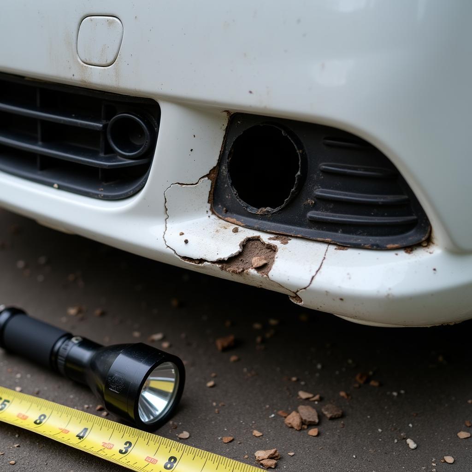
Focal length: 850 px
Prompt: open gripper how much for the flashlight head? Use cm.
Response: I'd put it at 6.4 centimeters.

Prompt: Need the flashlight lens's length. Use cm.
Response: It's 5.6 centimeters long.

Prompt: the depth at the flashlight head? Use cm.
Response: It's about 68.2 centimeters away.

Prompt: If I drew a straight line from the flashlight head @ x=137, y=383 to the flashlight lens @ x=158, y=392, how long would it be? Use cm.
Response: Roughly 4.7 centimeters in a straight line.

